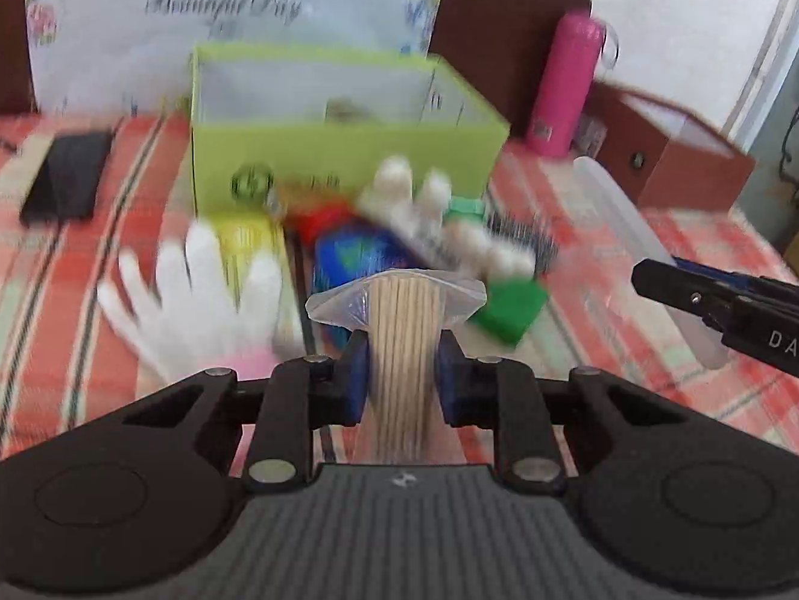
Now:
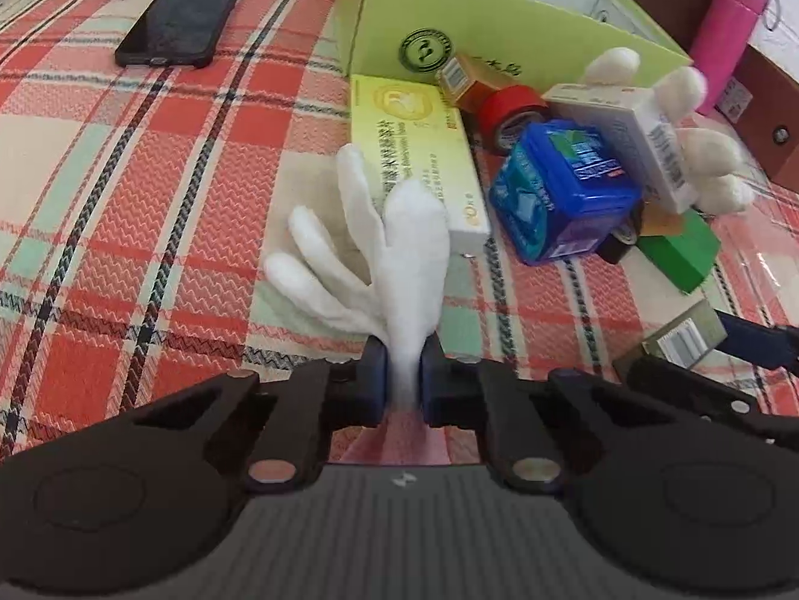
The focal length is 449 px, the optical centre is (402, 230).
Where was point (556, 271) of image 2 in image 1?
hidden
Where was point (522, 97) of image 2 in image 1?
[331, 211]
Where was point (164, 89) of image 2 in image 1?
[59, 243]
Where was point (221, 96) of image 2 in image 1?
[102, 246]
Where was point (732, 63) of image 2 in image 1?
[580, 103]
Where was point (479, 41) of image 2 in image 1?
[298, 164]
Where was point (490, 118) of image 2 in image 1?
[308, 234]
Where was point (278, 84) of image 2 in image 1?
[144, 231]
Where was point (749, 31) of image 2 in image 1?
[590, 71]
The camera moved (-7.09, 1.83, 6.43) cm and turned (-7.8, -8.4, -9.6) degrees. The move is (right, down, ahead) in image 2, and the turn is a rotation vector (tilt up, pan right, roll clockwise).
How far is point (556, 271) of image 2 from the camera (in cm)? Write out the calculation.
In image 1: hidden, so can't triangulate
Depth by eye ≈ 23.2 cm
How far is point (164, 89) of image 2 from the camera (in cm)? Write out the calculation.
In image 1: (59, 243)
Lens distortion: too large to triangulate
Depth by eye ≈ 24.3 cm
